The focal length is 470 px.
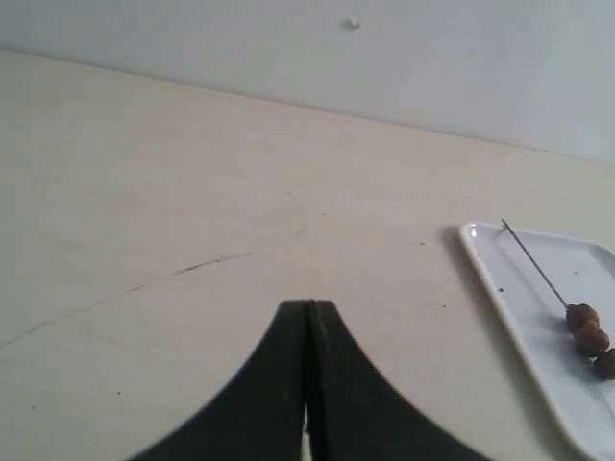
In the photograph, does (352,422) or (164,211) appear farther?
(164,211)

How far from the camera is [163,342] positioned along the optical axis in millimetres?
314

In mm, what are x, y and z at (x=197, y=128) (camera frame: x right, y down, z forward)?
(-131, -98, 572)

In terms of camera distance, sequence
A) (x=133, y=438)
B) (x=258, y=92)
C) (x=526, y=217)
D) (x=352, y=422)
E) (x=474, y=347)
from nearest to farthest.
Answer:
1. (x=352, y=422)
2. (x=133, y=438)
3. (x=474, y=347)
4. (x=526, y=217)
5. (x=258, y=92)

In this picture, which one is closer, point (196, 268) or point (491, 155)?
point (196, 268)

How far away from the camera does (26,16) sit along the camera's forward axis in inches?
24.03

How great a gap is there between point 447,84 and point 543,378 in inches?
18.31

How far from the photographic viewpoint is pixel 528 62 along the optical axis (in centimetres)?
68.9

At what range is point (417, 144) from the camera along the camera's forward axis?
2.226 ft

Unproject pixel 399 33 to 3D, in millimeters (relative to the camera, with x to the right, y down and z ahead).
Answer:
(128, -241, 652)

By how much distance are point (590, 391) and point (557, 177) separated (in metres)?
0.397

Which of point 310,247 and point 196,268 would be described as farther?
point 310,247

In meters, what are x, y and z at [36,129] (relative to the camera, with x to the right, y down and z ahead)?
(-0.276, -0.082, 0.489)

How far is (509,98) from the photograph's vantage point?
2.363ft

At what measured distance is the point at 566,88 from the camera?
0.715 metres

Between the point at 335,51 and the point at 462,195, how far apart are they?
0.266m

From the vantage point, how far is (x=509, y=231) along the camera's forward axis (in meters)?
0.526

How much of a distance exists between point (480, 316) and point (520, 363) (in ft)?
0.158

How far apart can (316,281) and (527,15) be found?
503mm

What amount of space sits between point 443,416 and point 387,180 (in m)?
0.306

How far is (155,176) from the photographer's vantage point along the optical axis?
18.47 inches

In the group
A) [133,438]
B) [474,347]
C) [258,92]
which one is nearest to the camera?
[133,438]

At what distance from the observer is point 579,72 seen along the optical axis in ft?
2.302
